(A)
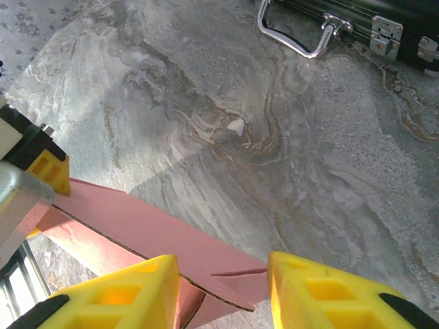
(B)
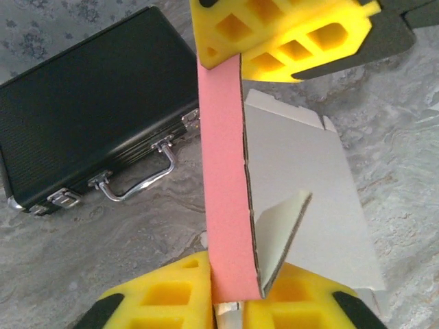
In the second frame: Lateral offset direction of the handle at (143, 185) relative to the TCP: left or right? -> Hmm, left.
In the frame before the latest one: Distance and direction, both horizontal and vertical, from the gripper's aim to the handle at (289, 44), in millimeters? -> Jog 77 mm to the right and 67 mm up.
